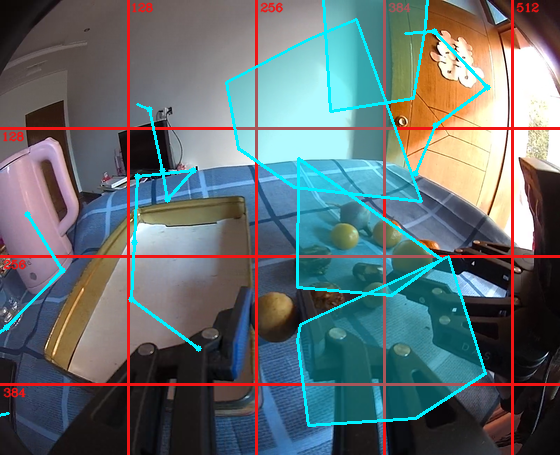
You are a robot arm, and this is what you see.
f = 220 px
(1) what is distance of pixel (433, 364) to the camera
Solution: 0.134 m
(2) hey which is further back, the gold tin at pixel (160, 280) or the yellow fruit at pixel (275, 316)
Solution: the gold tin
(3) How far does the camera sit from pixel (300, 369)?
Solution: 0.153 m
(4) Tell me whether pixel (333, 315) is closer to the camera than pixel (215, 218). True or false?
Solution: true
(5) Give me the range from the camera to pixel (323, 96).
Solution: 1.051 m
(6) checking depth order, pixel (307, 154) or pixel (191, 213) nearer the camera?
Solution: pixel (191, 213)
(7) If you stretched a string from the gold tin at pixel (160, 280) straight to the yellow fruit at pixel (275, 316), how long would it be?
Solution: 0.191 m
